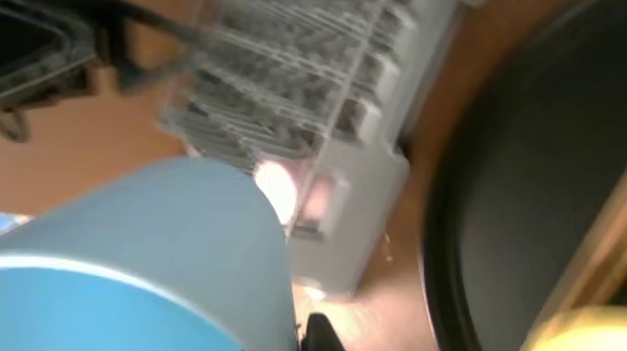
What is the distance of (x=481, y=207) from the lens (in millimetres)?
369

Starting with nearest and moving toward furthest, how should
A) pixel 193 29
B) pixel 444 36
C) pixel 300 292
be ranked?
pixel 444 36 → pixel 300 292 → pixel 193 29

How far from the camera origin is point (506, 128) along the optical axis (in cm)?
36.4

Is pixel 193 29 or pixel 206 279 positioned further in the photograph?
pixel 193 29

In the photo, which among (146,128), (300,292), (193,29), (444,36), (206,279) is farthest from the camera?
(146,128)

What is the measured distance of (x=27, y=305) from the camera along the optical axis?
0.324ft

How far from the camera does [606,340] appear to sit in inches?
10.13

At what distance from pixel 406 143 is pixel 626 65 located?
0.188m

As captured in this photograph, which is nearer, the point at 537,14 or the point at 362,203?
the point at 537,14

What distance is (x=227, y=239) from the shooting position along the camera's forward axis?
3.59 inches

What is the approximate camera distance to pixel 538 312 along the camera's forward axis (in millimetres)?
318

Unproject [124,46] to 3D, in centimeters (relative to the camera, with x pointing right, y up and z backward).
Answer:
(-12.8, 8.8, -29.9)

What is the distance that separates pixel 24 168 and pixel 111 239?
2.948ft

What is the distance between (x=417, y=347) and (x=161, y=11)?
72.6 centimetres

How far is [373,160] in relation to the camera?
1.372 ft

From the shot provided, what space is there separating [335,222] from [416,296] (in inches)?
3.82

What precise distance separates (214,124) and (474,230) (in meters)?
0.413

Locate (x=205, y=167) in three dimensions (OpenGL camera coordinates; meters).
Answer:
(-0.033, 0.003, -0.135)

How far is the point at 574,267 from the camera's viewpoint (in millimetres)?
305

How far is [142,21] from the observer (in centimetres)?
29.1

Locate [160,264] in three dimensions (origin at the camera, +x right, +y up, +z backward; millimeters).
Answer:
(-23, -14, -68)

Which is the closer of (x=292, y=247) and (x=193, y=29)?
(x=292, y=247)

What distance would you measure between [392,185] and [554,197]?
5.84 inches
